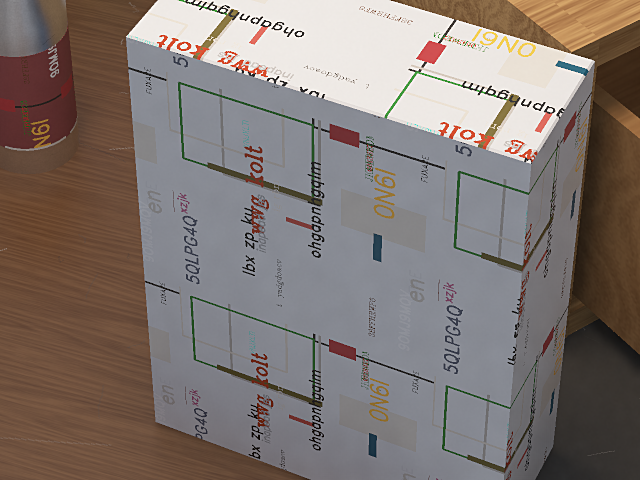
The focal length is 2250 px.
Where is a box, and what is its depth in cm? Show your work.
Position in the image: (356, 234)
Edges: (142, 240), (574, 240)
Size in the image = 574 - 142 = 432 px
Real size: about 16.8 cm
Distance = focal length * real size / size in the image = 2250 * 16.8 / 432 = 87.5 cm
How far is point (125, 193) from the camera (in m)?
1.062
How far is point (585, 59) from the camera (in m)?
0.802
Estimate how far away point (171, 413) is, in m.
0.949
